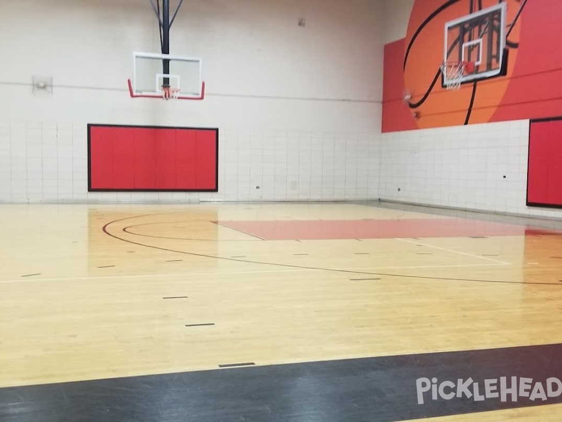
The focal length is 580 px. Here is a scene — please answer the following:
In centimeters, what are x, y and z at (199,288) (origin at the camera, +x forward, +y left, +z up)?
(451, 63, -60)

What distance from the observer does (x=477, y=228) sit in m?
9.61

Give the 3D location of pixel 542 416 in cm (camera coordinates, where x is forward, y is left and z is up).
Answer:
(221, -100, -79)

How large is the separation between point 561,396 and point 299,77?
14664 mm

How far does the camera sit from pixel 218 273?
16.9 ft

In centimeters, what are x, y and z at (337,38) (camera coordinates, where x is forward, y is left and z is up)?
(1659, -162, 494)

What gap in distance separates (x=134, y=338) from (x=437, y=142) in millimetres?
12651

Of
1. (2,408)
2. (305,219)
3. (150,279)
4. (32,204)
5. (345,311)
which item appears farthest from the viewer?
(32,204)

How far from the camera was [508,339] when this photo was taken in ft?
10.5

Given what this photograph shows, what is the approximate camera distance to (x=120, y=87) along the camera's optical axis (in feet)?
48.4

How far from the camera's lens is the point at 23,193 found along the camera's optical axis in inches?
568

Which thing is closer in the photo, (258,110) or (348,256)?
(348,256)

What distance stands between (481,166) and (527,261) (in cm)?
757

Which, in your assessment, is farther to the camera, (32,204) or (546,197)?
(32,204)

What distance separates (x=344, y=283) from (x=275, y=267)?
0.94 metres

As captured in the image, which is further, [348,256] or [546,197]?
[546,197]

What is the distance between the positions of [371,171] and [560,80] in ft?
22.4

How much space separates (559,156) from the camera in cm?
1116

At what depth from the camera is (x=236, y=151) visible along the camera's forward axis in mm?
15900

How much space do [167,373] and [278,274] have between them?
103 inches

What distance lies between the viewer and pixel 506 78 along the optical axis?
40.6 feet

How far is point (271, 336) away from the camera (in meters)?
3.24

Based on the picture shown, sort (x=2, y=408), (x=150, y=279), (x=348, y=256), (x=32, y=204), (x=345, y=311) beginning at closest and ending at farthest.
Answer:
(x=2, y=408), (x=345, y=311), (x=150, y=279), (x=348, y=256), (x=32, y=204)
